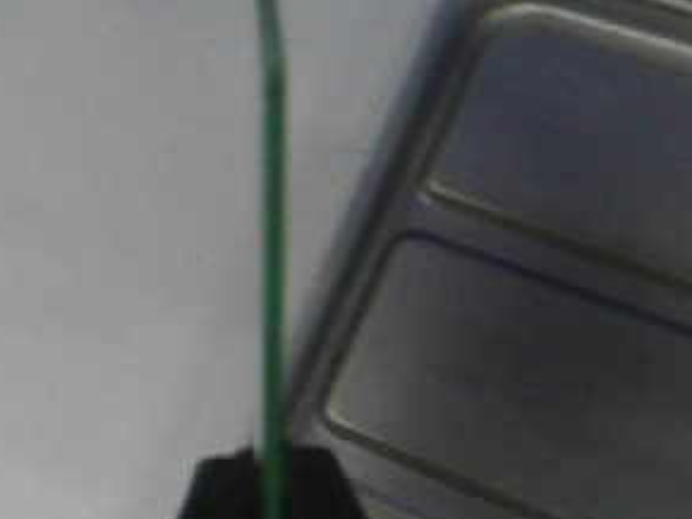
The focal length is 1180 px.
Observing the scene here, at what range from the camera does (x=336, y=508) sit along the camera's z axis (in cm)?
10.0

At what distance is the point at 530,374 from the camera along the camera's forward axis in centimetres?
20.1

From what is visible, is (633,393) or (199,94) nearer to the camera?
(633,393)

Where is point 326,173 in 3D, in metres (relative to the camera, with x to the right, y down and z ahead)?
(-0.004, -0.016, 0.218)

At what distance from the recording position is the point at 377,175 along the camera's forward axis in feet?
0.692

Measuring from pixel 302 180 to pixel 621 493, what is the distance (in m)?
0.077

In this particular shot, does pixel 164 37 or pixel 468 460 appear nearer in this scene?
pixel 468 460

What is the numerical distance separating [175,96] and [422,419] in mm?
78

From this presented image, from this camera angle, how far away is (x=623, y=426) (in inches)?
7.77

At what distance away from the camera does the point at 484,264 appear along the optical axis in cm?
20.7

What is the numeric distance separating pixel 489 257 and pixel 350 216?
25 mm

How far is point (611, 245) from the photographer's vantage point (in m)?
0.206

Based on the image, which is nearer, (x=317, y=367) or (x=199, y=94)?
(x=317, y=367)

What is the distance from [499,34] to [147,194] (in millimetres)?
72

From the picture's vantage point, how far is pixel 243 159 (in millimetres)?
220

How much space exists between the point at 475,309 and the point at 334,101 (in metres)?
0.049

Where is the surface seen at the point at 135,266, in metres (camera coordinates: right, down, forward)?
(-0.039, 0.001, 0.215)

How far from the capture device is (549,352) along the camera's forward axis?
202 mm

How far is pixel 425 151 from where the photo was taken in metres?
0.214

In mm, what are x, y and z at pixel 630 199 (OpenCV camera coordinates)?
(49, -10, 208)

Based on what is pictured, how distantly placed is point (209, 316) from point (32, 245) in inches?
1.47
